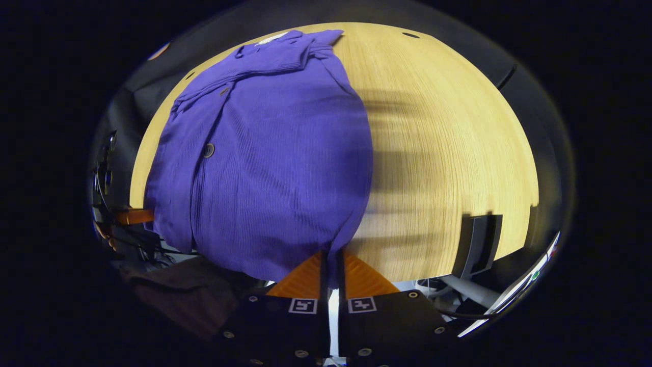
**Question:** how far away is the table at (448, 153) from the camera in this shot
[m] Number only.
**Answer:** 0.131

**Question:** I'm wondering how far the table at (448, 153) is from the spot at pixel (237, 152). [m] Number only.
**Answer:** 0.219

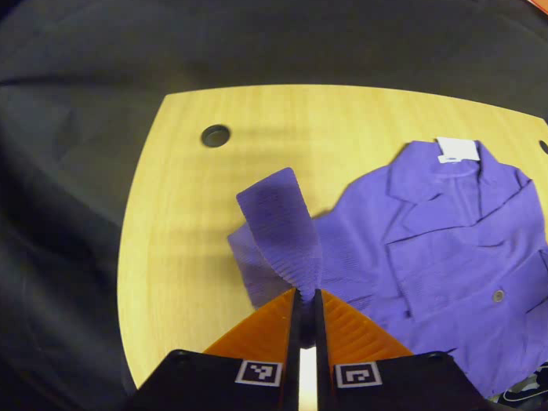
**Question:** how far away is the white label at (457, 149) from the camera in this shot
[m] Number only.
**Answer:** 0.369

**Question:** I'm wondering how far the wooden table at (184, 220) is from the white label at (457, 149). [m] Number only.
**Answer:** 0.497

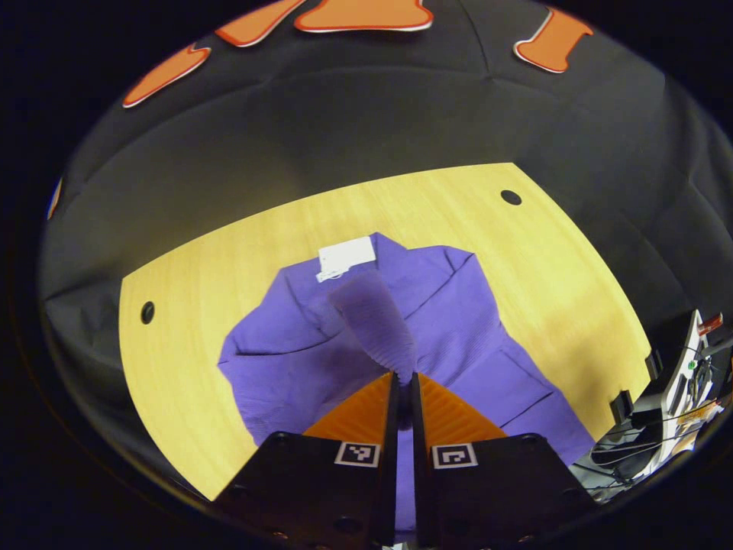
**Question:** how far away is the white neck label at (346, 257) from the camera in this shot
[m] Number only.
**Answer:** 0.401

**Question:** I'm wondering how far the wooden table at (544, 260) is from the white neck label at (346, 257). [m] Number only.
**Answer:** 0.365

